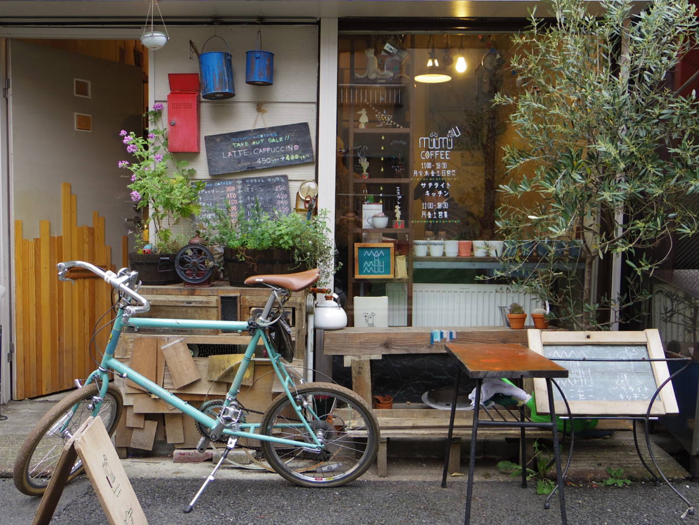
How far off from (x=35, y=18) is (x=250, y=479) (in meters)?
3.94

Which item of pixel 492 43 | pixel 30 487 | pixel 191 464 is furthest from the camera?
pixel 492 43

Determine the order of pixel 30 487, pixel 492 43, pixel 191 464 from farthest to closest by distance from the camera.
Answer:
pixel 492 43, pixel 191 464, pixel 30 487

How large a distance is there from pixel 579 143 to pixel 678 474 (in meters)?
2.18

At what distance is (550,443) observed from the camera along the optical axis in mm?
4347

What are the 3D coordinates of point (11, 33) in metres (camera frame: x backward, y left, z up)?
(-5.09, 2.75, 1.86)

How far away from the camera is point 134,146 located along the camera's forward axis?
4.78 m

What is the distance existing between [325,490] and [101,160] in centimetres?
375

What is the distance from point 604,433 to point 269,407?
7.48 feet

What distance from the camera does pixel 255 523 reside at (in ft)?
11.8

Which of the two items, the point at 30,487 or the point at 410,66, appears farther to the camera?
the point at 410,66

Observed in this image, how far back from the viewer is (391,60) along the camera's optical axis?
17.0 feet

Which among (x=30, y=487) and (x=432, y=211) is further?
(x=432, y=211)

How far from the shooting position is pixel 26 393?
5.44 metres

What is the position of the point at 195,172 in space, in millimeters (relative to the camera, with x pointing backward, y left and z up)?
(-5143, 1243, 730)

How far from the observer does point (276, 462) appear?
4.04m

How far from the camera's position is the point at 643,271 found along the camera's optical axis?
4.84 metres

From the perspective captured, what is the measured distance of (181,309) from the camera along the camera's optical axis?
456 centimetres

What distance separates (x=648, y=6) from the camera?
442cm

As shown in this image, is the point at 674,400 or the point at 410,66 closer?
the point at 674,400

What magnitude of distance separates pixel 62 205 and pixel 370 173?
9.05ft

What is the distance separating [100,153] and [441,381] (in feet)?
12.2

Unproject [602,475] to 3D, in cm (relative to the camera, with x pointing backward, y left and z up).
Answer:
(-418, -158, -133)
